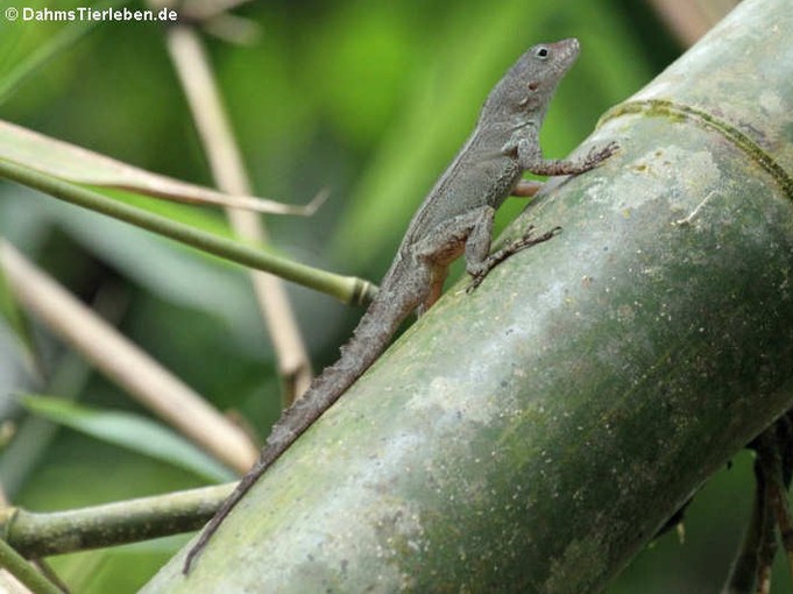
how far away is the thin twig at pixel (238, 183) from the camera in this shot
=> 47.2 cm
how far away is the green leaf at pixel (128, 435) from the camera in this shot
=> 41.9 cm
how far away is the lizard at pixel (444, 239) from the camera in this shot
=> 44.3 cm
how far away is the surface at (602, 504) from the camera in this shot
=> 27.6 cm
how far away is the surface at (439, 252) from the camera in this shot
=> 44.2 cm
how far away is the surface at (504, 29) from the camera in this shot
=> 53.1 cm
